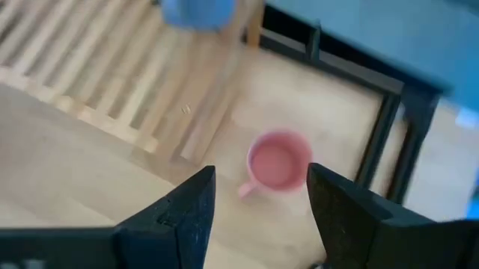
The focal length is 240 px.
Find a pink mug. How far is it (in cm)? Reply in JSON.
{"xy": [276, 164], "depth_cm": 39.6}
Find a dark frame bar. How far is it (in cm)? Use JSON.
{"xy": [389, 119], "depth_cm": 39.6}
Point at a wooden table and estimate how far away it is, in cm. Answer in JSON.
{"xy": [67, 172], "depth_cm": 40.5}
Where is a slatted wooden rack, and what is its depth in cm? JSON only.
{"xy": [112, 67], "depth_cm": 26.0}
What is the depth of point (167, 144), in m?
0.254
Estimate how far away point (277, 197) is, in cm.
38.7
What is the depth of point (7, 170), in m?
0.408
